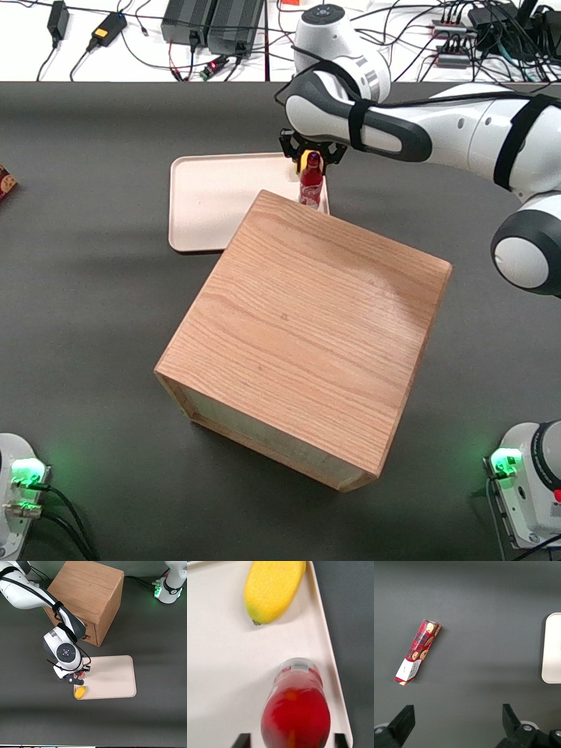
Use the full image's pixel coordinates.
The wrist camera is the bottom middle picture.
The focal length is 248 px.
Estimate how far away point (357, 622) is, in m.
0.282
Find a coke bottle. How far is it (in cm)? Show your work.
Pixel: (294, 727)
Endpoints: (262, 736), (328, 736)
Size in the image = 328 - 262 = 66 px
True size ~ 4.5 cm
Distance = focal length * true size / size in the image = 248 * 4.5 / 66 = 16.9 cm
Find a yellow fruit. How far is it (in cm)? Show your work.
Pixel: (275, 579)
Endpoints: (249, 570), (296, 591)
Size in the image = sqrt((296 - 249)**2 + (591 - 570)**2) = 51 px
True size ~ 4.7 cm
Distance = focal length * true size / size in the image = 248 * 4.7 / 51 = 22.9 cm
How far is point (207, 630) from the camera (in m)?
0.277
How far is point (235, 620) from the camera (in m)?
0.276
